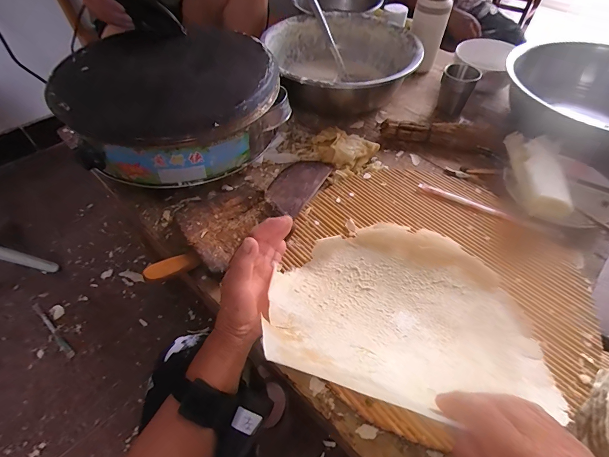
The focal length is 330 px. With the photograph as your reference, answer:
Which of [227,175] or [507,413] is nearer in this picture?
[507,413]

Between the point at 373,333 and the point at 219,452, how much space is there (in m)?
0.207

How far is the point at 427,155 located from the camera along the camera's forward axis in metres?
0.665

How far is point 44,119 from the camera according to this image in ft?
4.782

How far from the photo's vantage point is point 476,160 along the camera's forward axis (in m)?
0.641

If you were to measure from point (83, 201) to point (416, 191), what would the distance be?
1.223 meters

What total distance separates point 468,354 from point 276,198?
1.185 feet

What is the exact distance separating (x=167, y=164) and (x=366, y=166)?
0.359 metres

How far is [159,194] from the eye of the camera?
571 millimetres

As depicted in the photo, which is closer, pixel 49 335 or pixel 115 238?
pixel 49 335

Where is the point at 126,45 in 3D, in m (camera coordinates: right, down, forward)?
(-0.377, -0.389, 0.702)

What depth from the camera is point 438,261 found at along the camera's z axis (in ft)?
1.573

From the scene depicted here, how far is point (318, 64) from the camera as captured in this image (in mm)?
913

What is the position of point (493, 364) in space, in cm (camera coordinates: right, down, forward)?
(22.1, 15.8, 38.6)

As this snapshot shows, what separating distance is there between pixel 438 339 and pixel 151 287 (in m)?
0.880

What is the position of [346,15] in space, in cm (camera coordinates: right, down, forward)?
(10.8, -55.2, 85.7)

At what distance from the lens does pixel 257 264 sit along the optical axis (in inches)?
15.57

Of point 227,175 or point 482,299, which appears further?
point 227,175

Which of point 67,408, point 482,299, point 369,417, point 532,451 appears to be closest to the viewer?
point 532,451

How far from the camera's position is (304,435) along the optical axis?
2.477 ft

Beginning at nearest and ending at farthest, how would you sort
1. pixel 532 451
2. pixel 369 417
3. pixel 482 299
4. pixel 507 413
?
pixel 532 451
pixel 507 413
pixel 369 417
pixel 482 299

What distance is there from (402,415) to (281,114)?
49.4 cm

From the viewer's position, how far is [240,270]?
0.342m
